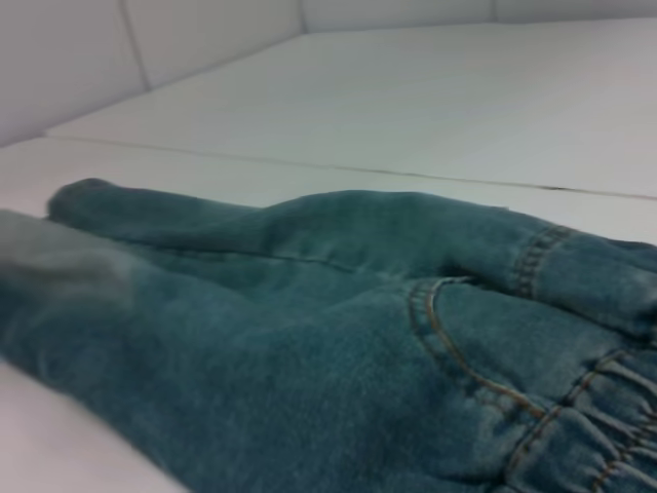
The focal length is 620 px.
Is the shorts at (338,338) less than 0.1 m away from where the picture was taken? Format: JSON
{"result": false}

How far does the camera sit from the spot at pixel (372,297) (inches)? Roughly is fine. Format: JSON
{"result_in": 10}

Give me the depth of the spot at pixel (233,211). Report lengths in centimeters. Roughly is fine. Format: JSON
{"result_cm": 43}

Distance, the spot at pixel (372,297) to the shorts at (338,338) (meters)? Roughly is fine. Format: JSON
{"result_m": 0.03}

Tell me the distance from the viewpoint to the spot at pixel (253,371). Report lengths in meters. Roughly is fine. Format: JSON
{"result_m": 0.25}

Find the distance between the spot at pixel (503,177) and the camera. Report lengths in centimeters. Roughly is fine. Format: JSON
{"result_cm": 46}

